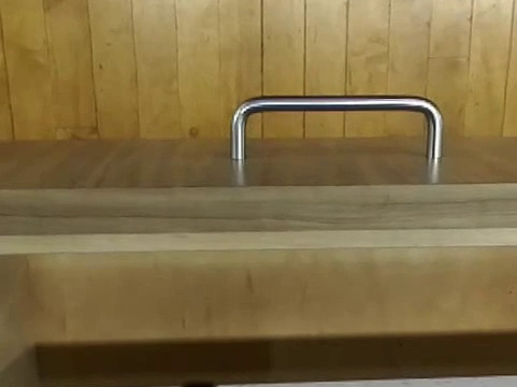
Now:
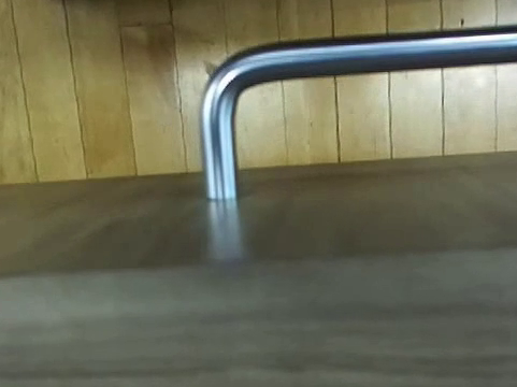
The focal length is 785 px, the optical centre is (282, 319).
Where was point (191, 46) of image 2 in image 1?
out of view
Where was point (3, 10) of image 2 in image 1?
out of view
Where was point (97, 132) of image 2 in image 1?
out of view
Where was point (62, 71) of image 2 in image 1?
out of view
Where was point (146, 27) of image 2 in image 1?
out of view
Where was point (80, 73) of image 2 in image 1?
out of view
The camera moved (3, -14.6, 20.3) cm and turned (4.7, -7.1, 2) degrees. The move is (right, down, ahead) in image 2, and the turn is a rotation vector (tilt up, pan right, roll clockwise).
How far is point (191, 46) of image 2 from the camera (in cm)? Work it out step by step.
In image 1: out of view, so can't triangulate
Estimated depth ≈ 86.1 cm
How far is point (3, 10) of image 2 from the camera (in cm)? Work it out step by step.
In image 1: out of view, so can't triangulate
Estimated depth ≈ 86.0 cm
